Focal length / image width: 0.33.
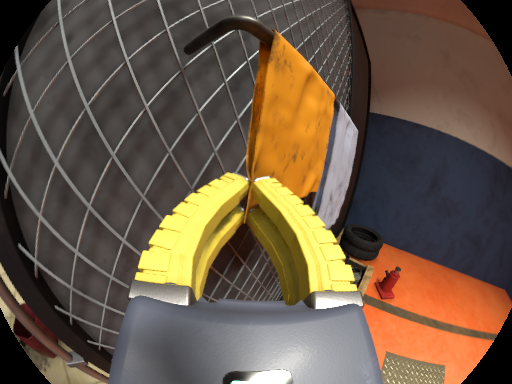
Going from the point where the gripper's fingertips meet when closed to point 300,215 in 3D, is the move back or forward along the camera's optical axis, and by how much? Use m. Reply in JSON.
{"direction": "back", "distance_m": 0.048}

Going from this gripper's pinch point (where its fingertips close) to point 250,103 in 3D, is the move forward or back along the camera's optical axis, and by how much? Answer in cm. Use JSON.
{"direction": "forward", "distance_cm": 7.9}

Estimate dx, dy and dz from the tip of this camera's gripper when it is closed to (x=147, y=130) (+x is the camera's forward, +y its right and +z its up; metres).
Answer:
(0.003, -0.111, 0.073)

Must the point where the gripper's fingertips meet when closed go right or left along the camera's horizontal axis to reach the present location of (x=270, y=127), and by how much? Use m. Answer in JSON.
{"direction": "right", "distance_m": 0.019}

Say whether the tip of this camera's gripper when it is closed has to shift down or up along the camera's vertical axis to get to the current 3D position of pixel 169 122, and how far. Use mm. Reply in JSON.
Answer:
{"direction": "up", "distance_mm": 86}

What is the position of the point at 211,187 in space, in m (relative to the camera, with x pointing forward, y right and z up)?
(0.110, -0.030, 0.003)

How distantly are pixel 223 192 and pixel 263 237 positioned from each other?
0.156ft

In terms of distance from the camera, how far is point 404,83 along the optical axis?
38.96 inches

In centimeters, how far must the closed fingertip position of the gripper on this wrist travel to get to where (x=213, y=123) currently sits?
12.9

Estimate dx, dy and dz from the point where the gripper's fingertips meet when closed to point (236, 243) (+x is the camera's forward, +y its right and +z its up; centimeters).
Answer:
(18.3, -3.2, -9.8)

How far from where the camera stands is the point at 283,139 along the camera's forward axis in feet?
0.498

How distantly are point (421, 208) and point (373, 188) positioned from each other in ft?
1.947

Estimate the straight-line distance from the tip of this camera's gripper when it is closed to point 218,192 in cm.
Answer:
4.3

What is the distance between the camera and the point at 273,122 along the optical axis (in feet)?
0.437

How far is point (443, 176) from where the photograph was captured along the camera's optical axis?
2.953 ft

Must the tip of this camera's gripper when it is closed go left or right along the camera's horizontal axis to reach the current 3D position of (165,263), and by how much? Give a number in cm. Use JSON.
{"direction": "left", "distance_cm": 2.9}

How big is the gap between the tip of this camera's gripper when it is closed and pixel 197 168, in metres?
0.106

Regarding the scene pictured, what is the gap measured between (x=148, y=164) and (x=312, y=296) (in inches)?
7.62

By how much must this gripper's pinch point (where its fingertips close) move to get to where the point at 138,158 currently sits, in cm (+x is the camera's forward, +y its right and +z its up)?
(0.5, -12.1, 4.3)

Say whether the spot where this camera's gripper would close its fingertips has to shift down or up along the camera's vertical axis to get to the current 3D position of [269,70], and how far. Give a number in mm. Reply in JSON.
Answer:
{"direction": "up", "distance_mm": 97}
